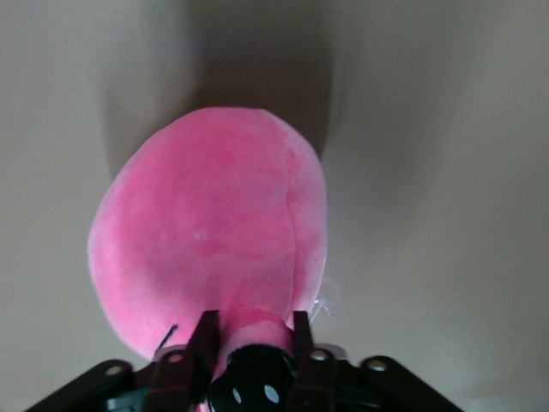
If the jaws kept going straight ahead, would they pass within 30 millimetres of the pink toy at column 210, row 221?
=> No
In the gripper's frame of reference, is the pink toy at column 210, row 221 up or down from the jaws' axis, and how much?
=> Move 51 millimetres up.
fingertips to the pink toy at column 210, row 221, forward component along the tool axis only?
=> Looks like 15 millimetres.
